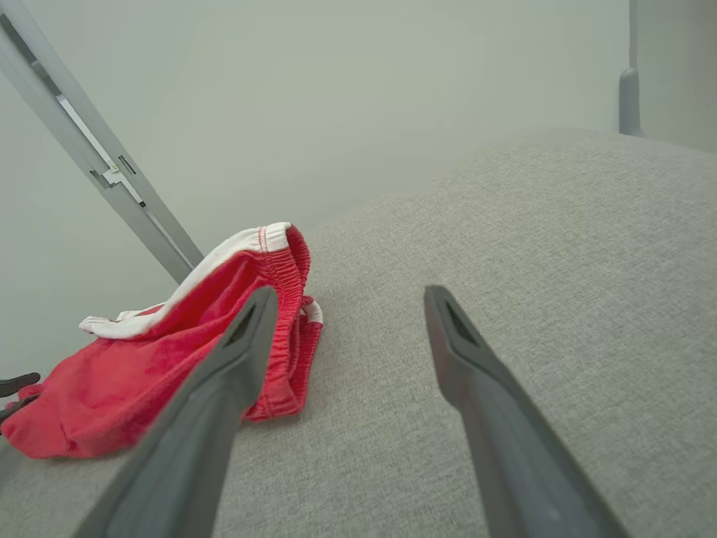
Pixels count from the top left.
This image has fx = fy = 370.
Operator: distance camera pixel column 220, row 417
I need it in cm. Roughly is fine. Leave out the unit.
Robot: 7
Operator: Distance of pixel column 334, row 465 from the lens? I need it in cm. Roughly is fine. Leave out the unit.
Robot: 18
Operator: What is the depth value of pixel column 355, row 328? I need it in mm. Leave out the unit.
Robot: 249
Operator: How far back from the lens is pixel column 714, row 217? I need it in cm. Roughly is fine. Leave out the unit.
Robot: 22
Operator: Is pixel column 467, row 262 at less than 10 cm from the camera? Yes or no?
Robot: No
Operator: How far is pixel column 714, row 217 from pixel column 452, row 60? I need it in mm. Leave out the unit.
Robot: 546
